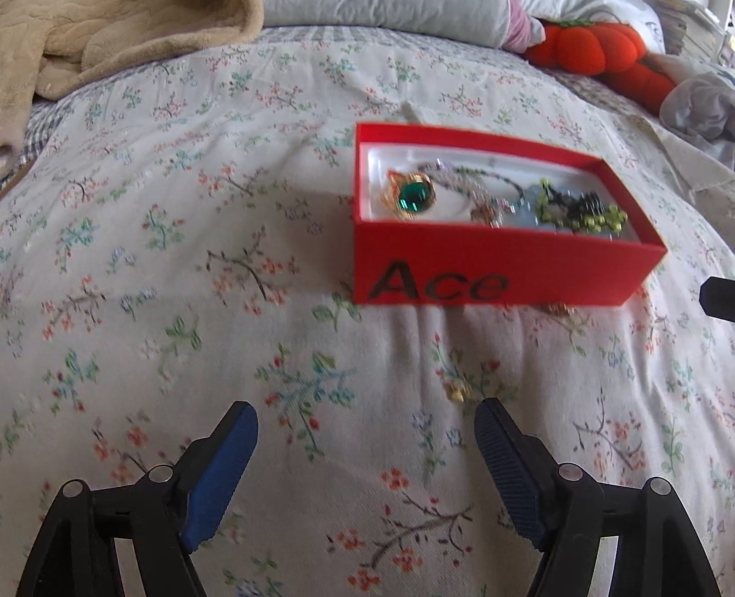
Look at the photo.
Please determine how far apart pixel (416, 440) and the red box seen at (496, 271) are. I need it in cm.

roughly 8.7 cm

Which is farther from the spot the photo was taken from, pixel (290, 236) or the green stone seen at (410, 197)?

Pixel (290, 236) sits farther back.

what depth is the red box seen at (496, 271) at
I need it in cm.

15.4 cm from the camera.

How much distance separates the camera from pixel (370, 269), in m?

The depth is 0.152 m.

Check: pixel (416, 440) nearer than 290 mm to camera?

Yes

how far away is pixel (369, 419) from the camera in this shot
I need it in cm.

14.2 cm from the camera.

